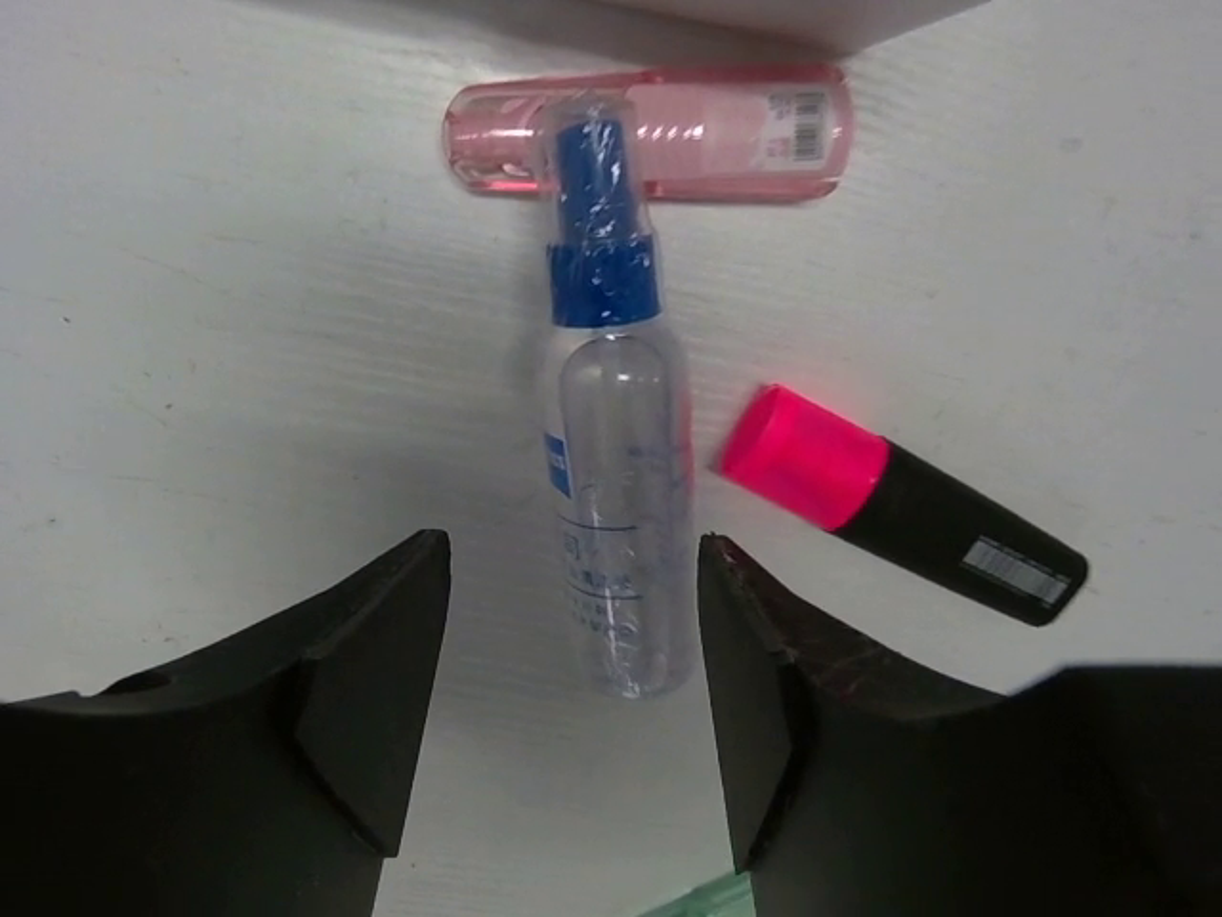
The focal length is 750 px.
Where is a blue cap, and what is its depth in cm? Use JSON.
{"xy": [604, 266], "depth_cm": 14.7}
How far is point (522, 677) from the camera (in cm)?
21.2
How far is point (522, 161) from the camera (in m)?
0.157
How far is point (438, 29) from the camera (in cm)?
15.6
